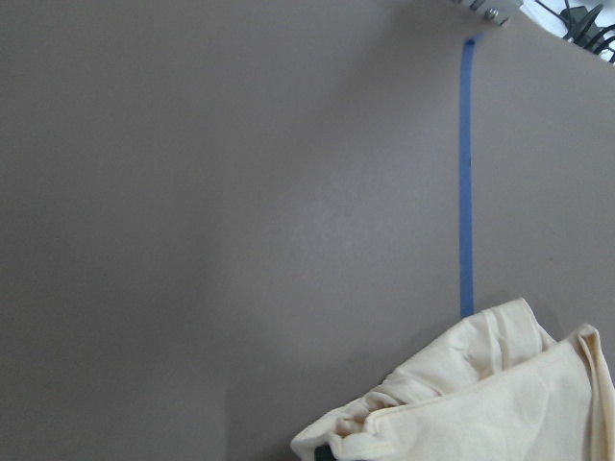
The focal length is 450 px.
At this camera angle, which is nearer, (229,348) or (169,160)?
(229,348)

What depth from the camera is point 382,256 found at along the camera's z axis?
26.5 cm

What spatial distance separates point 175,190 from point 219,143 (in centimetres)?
3.9

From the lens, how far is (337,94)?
0.296 m

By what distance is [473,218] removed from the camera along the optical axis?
0.301m

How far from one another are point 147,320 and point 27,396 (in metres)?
0.055

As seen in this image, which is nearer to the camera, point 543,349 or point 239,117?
point 239,117

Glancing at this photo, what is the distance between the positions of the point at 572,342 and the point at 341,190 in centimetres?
18.4

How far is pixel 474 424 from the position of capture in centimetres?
24.4

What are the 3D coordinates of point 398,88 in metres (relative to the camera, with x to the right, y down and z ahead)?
(0.064, -0.103, 0.318)

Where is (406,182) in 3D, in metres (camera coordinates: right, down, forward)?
(0.064, -0.033, 0.291)

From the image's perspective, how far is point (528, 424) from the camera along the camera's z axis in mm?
259

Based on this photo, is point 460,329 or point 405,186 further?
point 405,186

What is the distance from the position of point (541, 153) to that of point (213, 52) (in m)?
0.257

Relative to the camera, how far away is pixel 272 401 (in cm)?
21.5

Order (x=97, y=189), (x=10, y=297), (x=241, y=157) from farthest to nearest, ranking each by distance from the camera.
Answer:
(x=241, y=157), (x=97, y=189), (x=10, y=297)

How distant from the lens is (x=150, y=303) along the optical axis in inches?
8.31

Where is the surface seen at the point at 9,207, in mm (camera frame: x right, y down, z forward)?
(-136, -12, 203)

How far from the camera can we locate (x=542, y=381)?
0.273m

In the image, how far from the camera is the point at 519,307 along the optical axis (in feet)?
0.944

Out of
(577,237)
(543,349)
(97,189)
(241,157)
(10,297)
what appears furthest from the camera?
(577,237)

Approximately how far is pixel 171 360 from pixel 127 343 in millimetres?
21

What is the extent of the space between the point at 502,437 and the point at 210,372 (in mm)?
166
